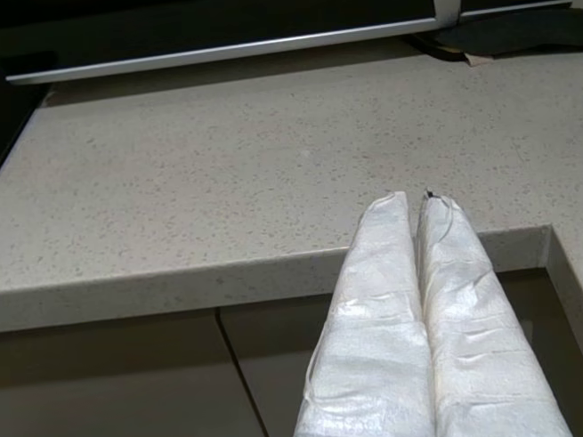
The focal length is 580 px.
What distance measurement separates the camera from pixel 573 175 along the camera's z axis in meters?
0.332

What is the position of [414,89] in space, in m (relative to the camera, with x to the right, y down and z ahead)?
(0.092, -0.096, 0.425)

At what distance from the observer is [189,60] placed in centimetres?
45.2

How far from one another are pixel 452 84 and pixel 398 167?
108 millimetres

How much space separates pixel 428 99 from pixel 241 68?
15.4 cm

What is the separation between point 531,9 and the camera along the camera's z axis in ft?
1.483

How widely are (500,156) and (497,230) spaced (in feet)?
0.226

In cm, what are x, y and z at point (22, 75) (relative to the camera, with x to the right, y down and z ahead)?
(-19.8, -10.6, 45.5)

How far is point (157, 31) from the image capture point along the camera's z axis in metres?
0.442

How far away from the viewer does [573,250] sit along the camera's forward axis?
28.9cm

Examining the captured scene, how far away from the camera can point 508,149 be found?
361mm

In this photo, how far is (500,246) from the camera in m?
0.312

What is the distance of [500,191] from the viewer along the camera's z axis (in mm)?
333

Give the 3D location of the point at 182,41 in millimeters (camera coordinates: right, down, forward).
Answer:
(-80, -132, 447)

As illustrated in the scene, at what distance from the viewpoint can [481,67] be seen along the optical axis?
0.436m

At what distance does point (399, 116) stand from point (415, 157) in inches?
1.96
